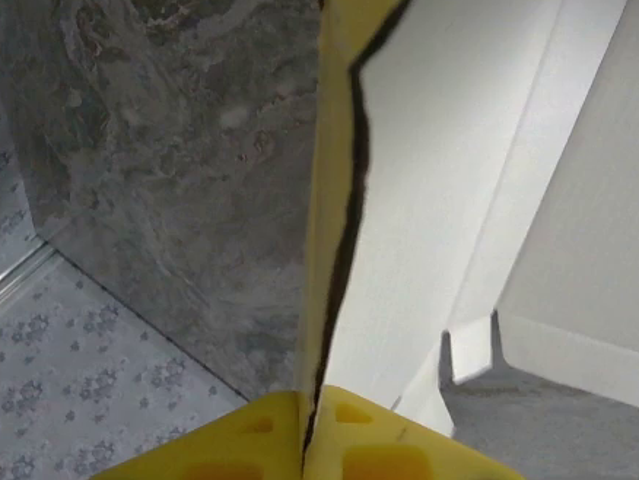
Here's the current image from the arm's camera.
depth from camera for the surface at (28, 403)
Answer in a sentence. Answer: Looking through the camera, the surface at (28, 403) is about 0.679 meters away.
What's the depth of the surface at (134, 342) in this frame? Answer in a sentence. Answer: The range from the camera to the surface at (134, 342) is 0.753 meters.
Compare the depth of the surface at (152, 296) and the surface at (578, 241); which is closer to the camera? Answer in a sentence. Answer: From the camera's viewpoint, the closer of the surface at (152, 296) and the surface at (578, 241) is the surface at (578, 241).
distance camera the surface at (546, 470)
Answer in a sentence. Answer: From where the picture was taken, the surface at (546, 470) is about 0.456 meters away.
